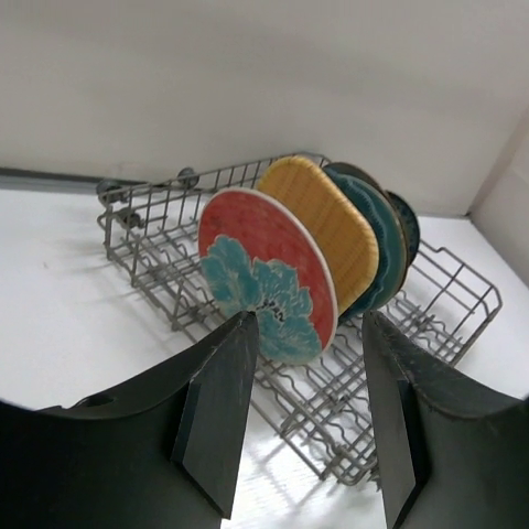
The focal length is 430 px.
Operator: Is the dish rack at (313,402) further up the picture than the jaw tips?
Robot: no
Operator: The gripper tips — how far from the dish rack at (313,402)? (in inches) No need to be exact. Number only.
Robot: 16
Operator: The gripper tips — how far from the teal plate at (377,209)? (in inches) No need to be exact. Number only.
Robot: 15
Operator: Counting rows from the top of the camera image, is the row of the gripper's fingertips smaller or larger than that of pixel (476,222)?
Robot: larger
